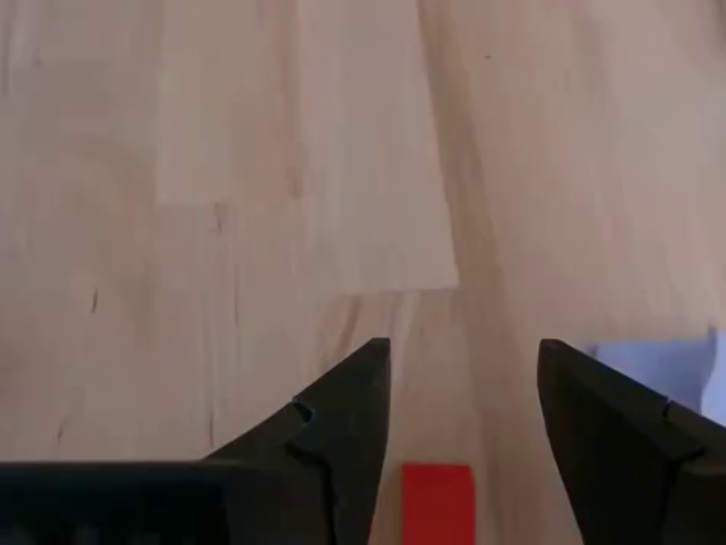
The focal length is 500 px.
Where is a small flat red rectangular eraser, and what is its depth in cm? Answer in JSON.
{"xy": [438, 504], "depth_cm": 13.3}
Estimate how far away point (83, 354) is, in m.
0.13
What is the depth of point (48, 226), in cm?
14.3
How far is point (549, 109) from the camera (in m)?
0.18
